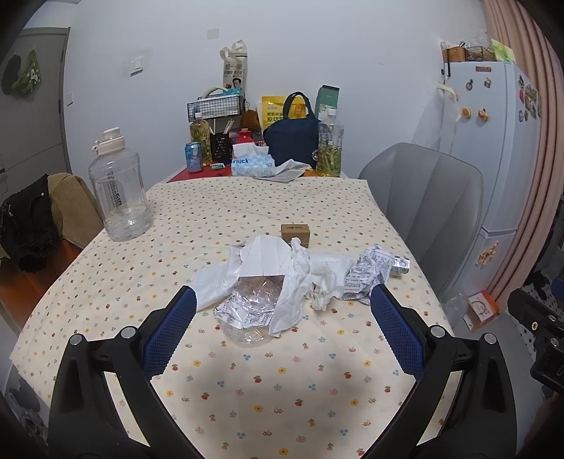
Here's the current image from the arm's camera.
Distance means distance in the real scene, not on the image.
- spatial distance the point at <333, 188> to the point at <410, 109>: 0.86 metres
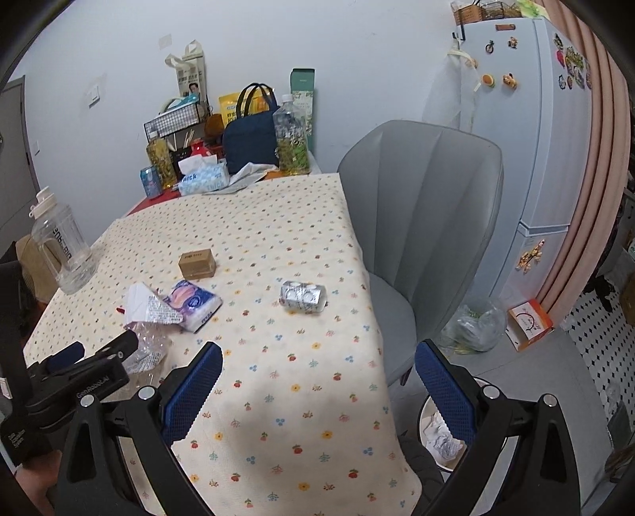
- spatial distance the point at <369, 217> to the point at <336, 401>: 0.57 metres
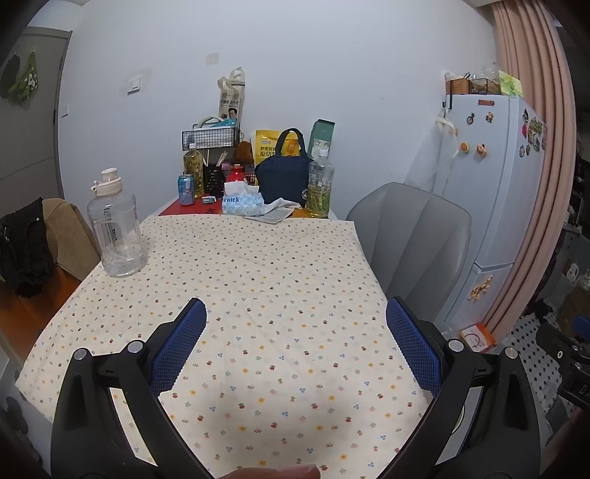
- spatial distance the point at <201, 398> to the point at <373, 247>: 0.74 metres
